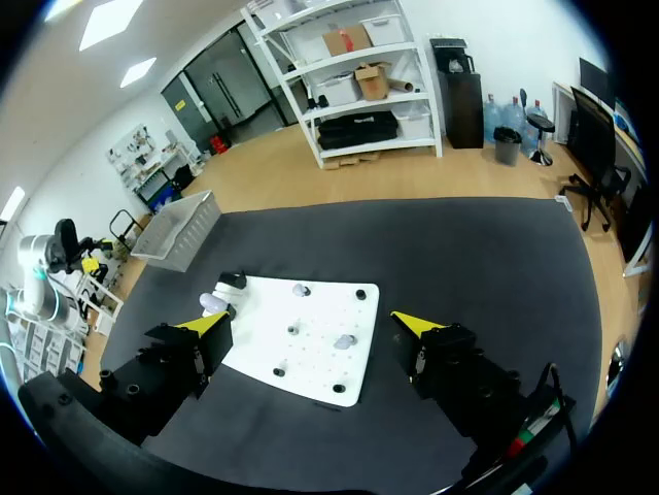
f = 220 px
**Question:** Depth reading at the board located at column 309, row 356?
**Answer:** 0.24 m

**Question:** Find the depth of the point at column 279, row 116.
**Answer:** 3.51 m

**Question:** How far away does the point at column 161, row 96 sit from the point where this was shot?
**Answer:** 3.09 m

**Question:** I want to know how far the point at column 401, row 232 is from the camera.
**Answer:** 0.32 m

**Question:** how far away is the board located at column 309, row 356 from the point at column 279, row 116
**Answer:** 4.13 m

